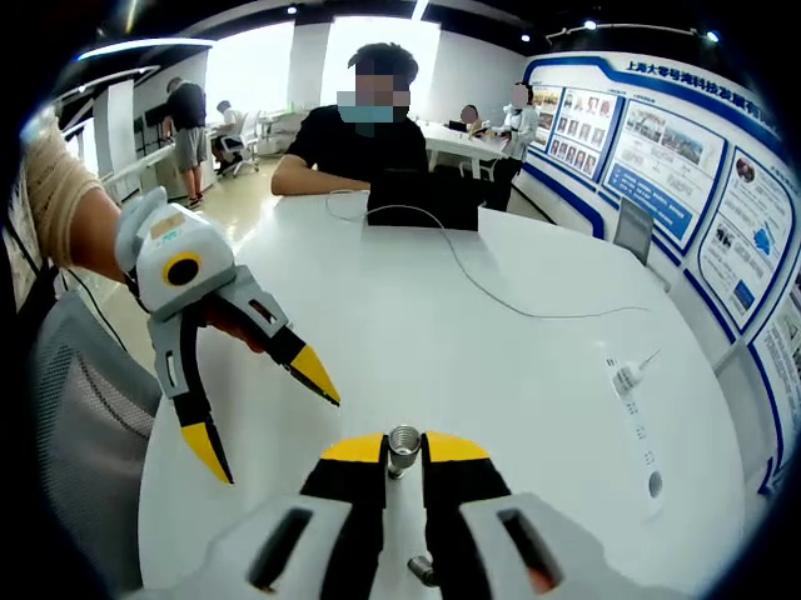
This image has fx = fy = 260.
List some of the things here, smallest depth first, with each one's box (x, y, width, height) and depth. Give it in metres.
black laptop: [367, 170, 125, 61], 0.466 m
white office chair: [220, 111, 39, 67], 2.739 m

